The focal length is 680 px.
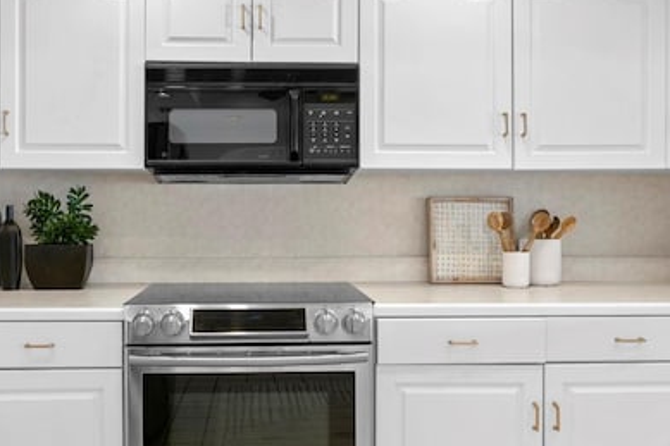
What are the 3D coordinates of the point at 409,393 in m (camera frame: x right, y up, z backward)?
(0.22, -0.52, -2.13)

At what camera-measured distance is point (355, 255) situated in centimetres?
277

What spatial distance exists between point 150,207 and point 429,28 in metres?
1.27

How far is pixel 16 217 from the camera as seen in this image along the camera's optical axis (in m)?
2.63

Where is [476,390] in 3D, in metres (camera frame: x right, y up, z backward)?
(0.43, -0.51, -2.15)

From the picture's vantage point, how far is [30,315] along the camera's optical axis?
1993 mm

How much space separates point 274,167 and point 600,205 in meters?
1.38

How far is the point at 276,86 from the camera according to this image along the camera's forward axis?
235cm

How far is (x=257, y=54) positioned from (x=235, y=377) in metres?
1.10

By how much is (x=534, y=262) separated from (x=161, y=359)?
150 centimetres

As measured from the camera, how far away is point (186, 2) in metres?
2.31

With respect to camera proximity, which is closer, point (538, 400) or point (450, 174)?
point (538, 400)

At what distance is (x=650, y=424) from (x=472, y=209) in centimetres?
99

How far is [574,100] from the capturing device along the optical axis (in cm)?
247

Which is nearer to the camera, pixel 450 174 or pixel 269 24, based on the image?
pixel 269 24

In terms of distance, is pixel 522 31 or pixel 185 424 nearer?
pixel 185 424

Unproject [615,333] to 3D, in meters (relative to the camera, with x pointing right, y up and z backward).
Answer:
(0.86, -0.34, -2.19)

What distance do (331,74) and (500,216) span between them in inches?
35.1

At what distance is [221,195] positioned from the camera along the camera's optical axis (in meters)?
2.71

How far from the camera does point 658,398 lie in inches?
86.7

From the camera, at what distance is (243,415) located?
207 centimetres
